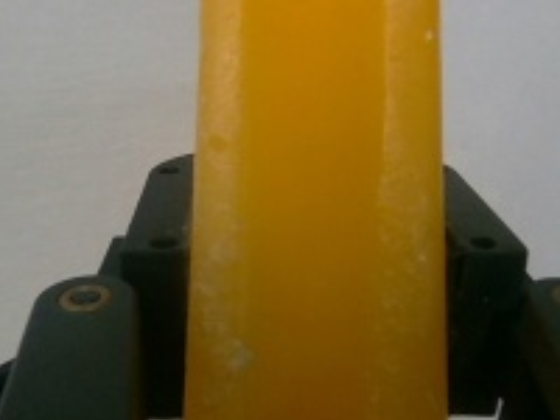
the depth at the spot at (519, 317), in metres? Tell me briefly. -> The spot at (519, 317) has a depth from the camera of 0.08 metres.
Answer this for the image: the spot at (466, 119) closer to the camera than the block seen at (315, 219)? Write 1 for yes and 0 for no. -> 0
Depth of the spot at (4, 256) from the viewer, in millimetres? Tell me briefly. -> Seen from the camera, the spot at (4, 256) lies at a depth of 141 millimetres.
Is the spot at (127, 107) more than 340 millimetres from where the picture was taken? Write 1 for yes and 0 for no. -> 0
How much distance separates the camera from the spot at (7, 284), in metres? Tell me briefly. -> Measured from the camera, the spot at (7, 284) is 0.14 metres away.
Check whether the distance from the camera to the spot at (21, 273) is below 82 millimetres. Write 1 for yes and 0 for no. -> 0
